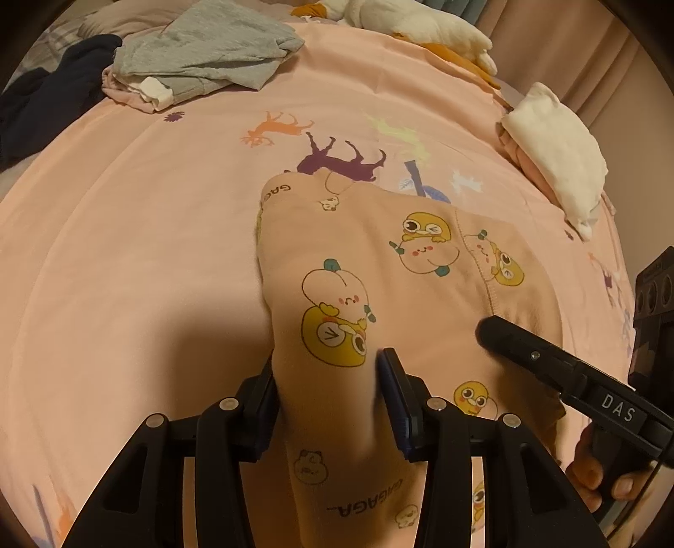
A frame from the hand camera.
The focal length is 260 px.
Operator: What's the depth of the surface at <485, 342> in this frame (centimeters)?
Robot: About 11.5 cm.
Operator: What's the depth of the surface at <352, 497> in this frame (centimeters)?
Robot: About 7.2 cm.
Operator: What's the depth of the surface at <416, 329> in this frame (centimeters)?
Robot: About 11.9 cm.
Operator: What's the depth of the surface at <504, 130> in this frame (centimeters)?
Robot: About 31.3 cm.
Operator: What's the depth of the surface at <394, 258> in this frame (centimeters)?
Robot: About 13.2 cm.
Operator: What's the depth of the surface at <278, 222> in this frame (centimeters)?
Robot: About 12.6 cm.
